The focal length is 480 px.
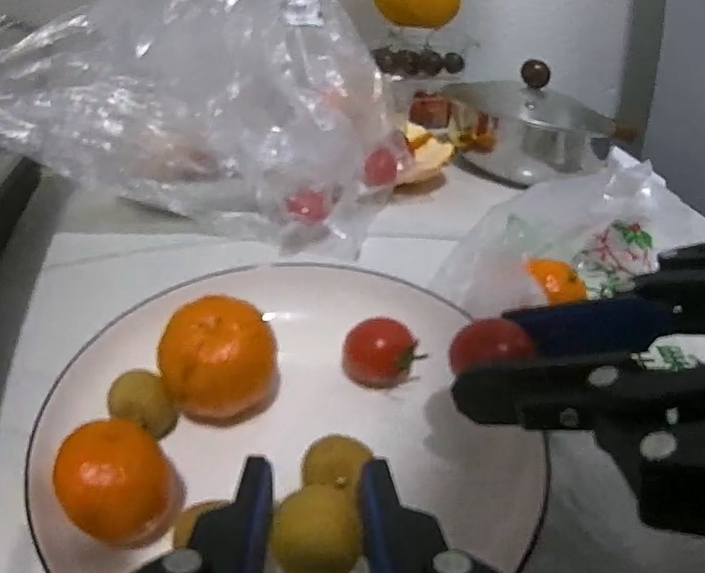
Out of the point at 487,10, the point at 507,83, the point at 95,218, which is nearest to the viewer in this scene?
the point at 95,218

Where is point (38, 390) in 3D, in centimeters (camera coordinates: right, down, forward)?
(-15.0, 4.6, 18.9)

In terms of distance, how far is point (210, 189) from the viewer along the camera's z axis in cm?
29.5

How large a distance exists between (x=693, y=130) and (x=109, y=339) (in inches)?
27.60

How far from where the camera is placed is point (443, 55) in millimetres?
501

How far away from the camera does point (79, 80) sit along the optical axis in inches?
11.44

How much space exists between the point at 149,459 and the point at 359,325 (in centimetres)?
9.6

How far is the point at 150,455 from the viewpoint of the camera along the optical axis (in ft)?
0.41

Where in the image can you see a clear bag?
(200, 70)

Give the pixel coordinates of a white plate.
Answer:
(472, 530)

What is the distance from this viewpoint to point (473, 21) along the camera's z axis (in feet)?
2.02

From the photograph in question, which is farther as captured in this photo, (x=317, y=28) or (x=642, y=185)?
(x=317, y=28)

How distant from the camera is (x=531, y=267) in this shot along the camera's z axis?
0.21 meters

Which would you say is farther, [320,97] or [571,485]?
[320,97]

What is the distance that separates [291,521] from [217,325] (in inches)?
2.95

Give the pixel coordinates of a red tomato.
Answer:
(490, 344)

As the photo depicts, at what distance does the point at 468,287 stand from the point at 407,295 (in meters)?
0.04

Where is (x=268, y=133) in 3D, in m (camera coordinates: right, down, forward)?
(-0.049, -0.094, 0.278)

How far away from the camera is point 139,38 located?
212 mm

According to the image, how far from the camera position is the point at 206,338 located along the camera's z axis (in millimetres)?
155
